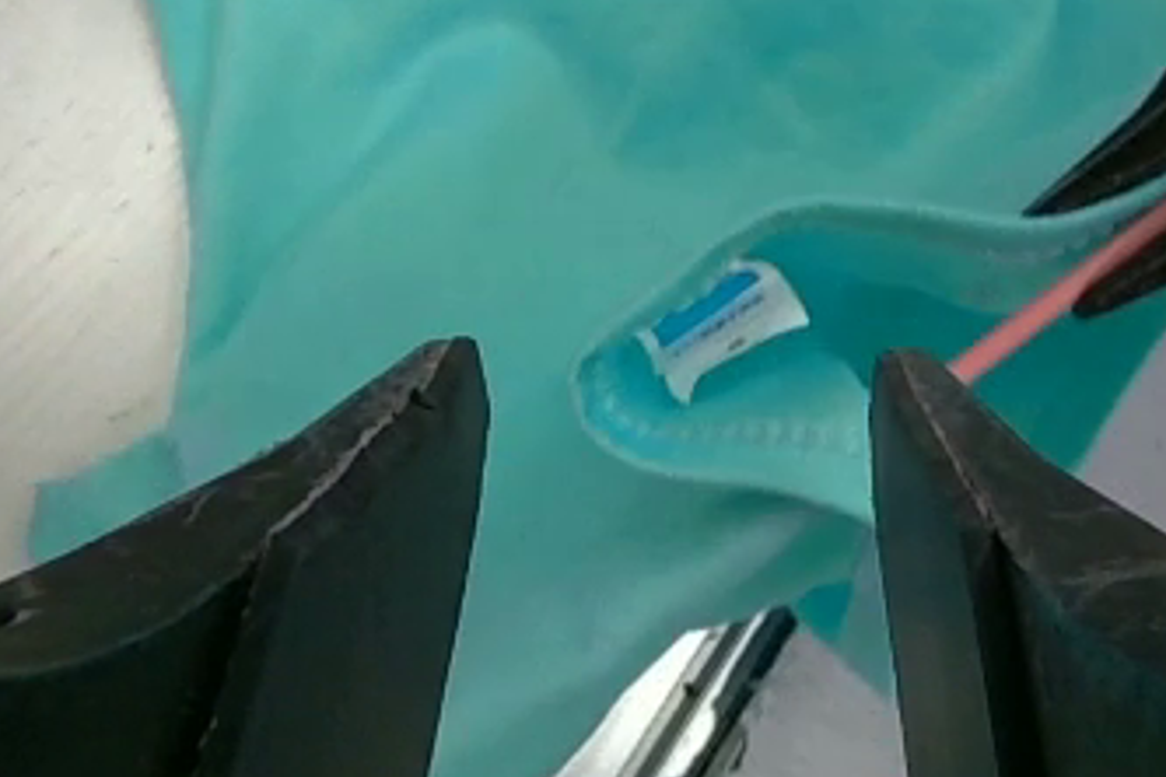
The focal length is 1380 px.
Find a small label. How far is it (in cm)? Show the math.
Location: (744, 309)
Opposite edges: (657, 366), (787, 283)
Size in pixels = sqrt((787 - 657)^2 + (366 - 283)^2) = 154 px
Actual size ≈ 2.4 cm
Distance from the camera = focal length * actual size / size in pixels = 1380 * 2.4 / 154 = 21.5 cm
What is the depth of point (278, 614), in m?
0.086
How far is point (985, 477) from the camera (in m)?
0.103
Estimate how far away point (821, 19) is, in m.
0.448
